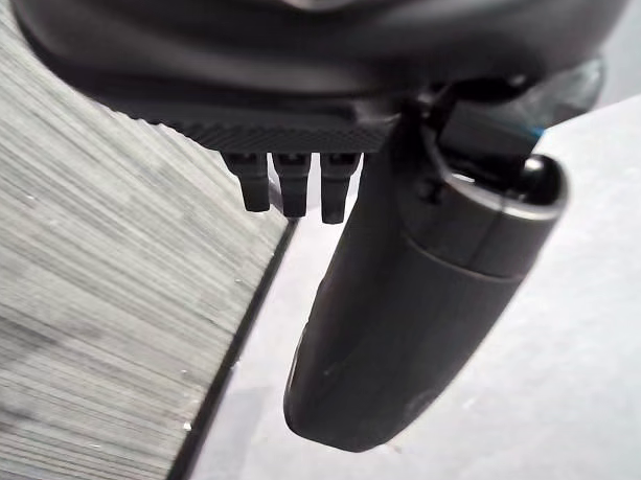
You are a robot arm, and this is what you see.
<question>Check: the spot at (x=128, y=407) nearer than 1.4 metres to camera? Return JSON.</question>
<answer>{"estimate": true}</answer>
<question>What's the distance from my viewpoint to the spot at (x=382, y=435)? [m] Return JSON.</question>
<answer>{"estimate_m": 0.12}</answer>
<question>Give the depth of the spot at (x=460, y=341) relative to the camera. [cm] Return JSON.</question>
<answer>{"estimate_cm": 7}</answer>
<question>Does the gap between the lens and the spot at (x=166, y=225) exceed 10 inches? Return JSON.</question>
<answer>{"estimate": true}</answer>
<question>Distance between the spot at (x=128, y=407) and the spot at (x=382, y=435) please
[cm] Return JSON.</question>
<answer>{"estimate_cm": 68}</answer>
